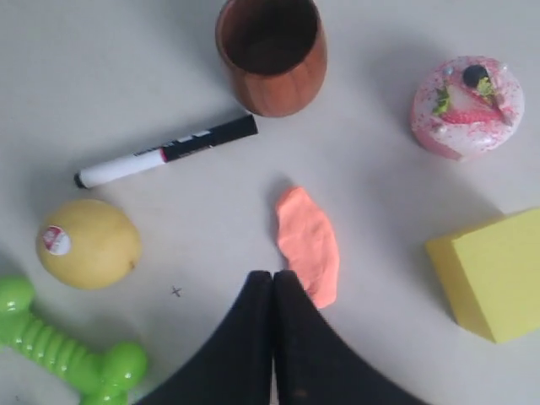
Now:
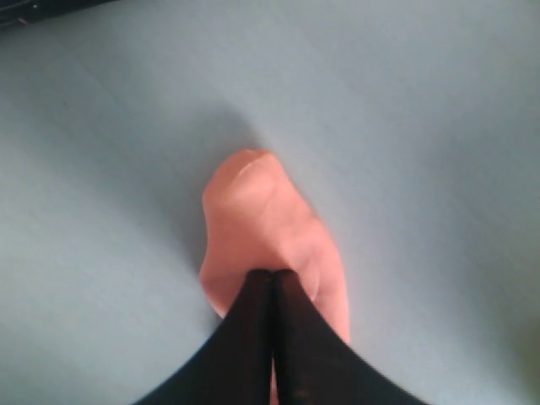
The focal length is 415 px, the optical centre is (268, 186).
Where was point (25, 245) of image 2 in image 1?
[207, 235]
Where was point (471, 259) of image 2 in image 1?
[379, 223]
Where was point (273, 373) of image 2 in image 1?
on the gripper
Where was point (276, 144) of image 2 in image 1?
[301, 187]
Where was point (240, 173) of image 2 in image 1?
[289, 194]
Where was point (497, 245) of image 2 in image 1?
[387, 216]
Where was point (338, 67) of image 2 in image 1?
[320, 159]
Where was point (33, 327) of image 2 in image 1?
[208, 272]
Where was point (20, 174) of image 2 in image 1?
[208, 207]
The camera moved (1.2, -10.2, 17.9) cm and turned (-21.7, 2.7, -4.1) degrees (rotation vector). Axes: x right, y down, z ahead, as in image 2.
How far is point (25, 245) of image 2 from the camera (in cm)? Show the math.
In image 1: (207, 235)
Lens distortion: small
Corrected for the turn = (207, 235) rotated by (21.7, -2.7, 4.1) degrees = (187, 69)
Shift in y = 69 - 245 = -176 px
Pixels from centre = 69 - 186 = -117 px
Depth = (focal length * move down - pixels from centre * move ahead) / shift = (415 * (-10.2) - (-117) * 17.9) / (-176) = (-4233 - (-2094.3)) / (-176) = -2138.7 / (-176) = 12.2 cm
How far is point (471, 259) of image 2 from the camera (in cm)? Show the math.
In image 1: (379, 223)
Lens distortion: small
Corrected for the turn = (379, 223) rotated by (21.7, -2.7, 4.1) degrees = (364, 70)
Shift in y = 70 - 259 = -189 px
Pixels from centre = 70 - 186 = -116 px
Depth = (focal length * move down - pixels from centre * move ahead) / shift = (415 * (-10.2) - (-116) * 17.9) / (-189) = (-4233 - (-2076.4)) / (-189) = -2156.6 / (-189) = 11.4 cm
